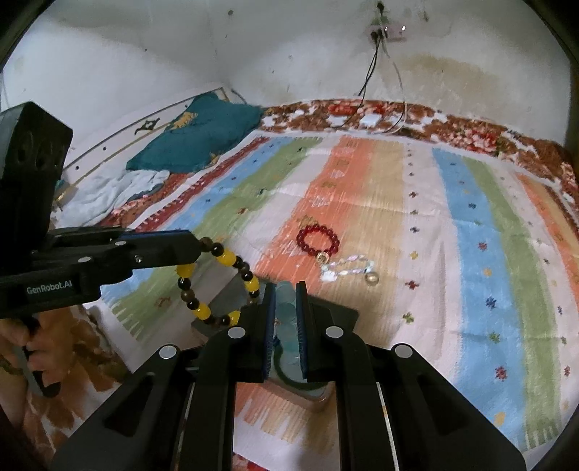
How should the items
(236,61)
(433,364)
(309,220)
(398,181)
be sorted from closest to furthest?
(433,364)
(309,220)
(398,181)
(236,61)

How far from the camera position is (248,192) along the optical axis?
1.677 feet

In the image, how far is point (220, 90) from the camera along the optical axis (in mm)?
1063

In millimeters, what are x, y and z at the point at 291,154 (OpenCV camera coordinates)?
(7, -254, 651)

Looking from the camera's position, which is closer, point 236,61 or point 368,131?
point 368,131

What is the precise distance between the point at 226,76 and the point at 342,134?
35.42 inches

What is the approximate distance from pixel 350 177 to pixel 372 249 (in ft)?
0.774

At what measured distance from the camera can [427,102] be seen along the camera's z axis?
0.734m

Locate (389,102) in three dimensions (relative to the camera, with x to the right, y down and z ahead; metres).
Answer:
(0.466, -0.627, 0.819)

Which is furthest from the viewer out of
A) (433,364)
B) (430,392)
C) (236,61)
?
(236,61)

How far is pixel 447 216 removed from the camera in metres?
0.343

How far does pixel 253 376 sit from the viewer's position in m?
0.064

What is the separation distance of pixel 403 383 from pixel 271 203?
433mm

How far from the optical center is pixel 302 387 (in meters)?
0.139

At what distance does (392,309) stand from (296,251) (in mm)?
170

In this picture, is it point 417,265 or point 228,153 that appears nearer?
point 417,265

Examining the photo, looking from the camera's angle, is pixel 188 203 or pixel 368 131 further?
pixel 368 131

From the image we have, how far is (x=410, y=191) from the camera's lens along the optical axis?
422 mm

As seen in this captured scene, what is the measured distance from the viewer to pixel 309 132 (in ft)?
2.624

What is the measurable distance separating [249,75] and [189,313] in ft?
4.193

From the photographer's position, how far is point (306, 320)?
85 millimetres

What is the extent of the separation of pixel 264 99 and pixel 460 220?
1187mm

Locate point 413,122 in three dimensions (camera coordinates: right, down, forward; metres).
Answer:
(0.511, -0.471, 0.719)
